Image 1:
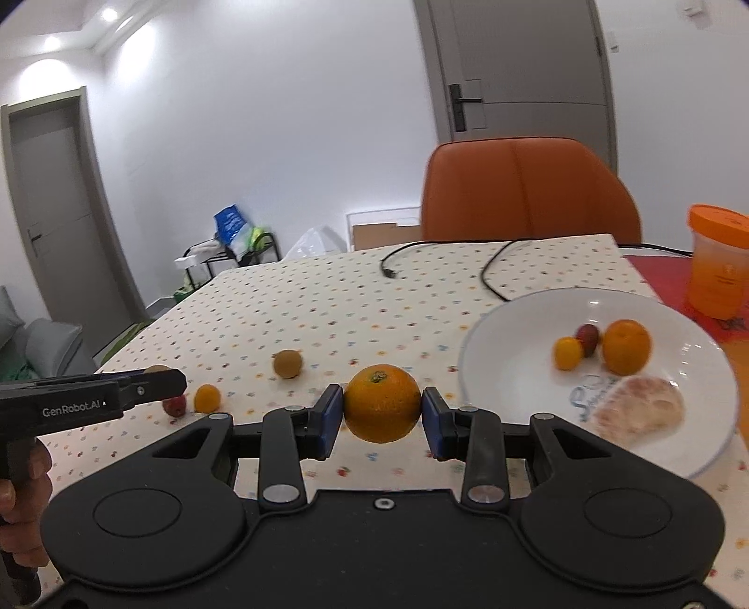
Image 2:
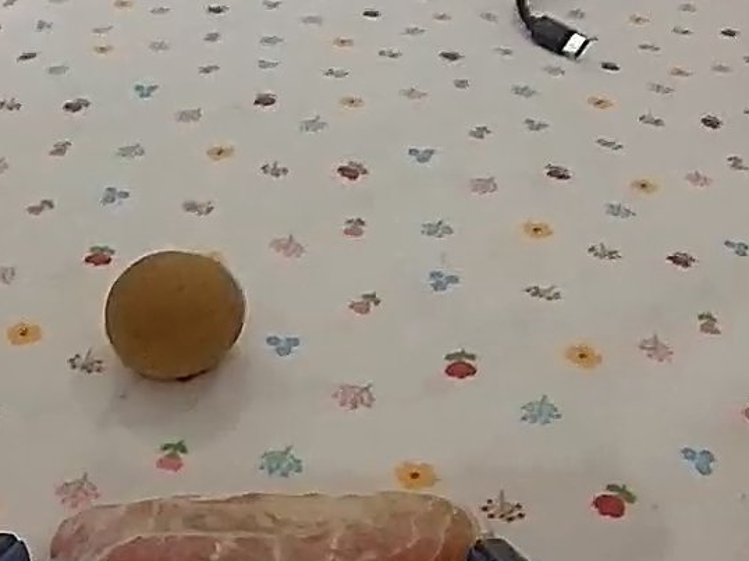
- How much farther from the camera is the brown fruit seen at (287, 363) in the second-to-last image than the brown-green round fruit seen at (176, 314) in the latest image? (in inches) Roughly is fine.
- 4 inches
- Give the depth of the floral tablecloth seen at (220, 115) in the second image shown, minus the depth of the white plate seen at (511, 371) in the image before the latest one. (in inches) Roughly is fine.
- 2 inches
